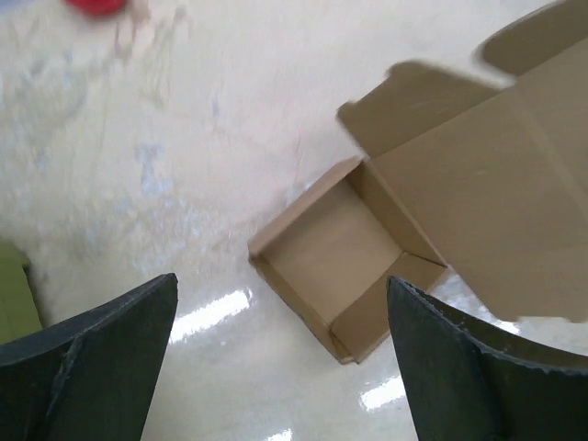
**How far is it, along the gripper's heading, from the fingertips to the box at column 480, row 165? Round it.**
7 cm

**Need to know: does aligning with the box at column 480, row 165 require a leftward move of the jaws? Write 1 for yes and 0 for no.**
0

